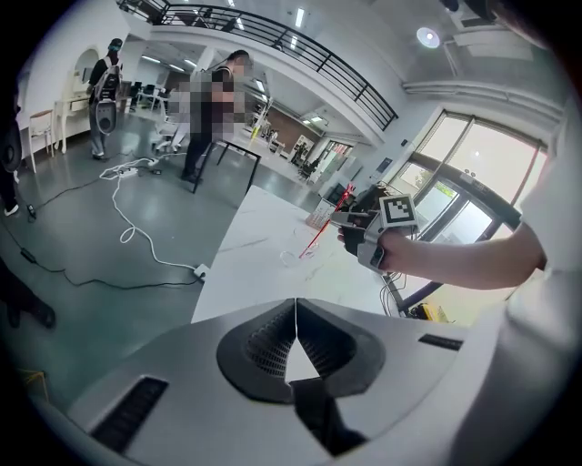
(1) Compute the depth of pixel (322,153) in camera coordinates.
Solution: Roughly 479.0 cm.
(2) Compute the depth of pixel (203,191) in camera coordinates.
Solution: Roughly 152.5 cm.
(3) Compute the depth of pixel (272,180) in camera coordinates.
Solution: Roughly 312.3 cm.
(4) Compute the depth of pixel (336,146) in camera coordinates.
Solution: Roughly 461.7 cm.
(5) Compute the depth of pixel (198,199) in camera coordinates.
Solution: Roughly 138.4 cm.
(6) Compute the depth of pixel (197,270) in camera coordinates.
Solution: Roughly 85.6 cm.
